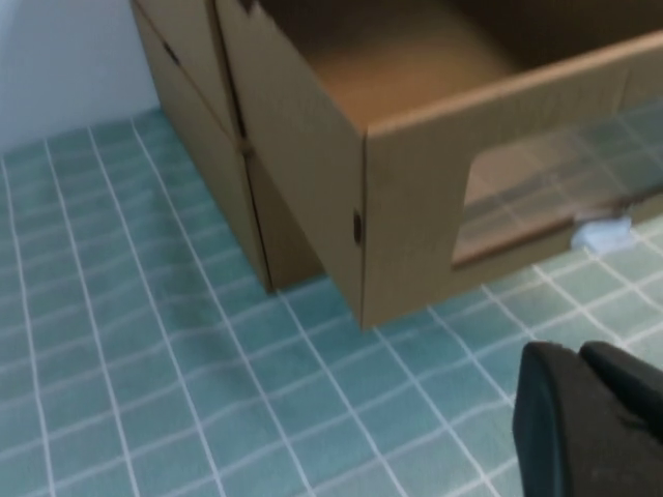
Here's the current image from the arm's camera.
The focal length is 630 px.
Of the point at x=353, y=140 and the point at x=609, y=230, which lies nearer to the camera? Answer in JSON.

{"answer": "point at x=353, y=140"}

What distance separates the point at x=388, y=109 from the camera in centimetres? Answer in JSON.

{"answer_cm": 44.7}

nearer the camera? the point at x=534, y=26 or the point at x=33, y=107
Answer in JSON.

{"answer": "point at x=534, y=26"}

What's the additional depth of the point at x=131, y=279 compared with the point at x=558, y=220 in centimetres? Answer in JSON.

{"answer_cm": 19.7}

